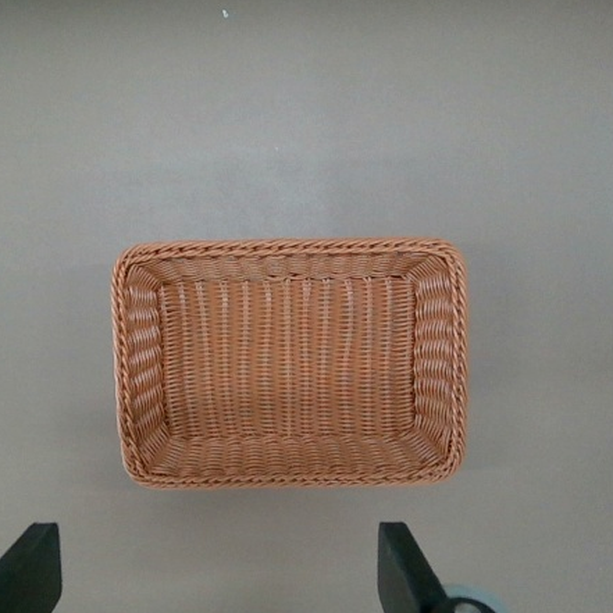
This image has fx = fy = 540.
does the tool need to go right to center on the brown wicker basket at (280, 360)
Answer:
Yes
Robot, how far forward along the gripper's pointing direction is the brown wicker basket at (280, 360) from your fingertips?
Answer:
Around 0.422m
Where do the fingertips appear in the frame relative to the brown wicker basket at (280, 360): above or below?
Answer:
Below
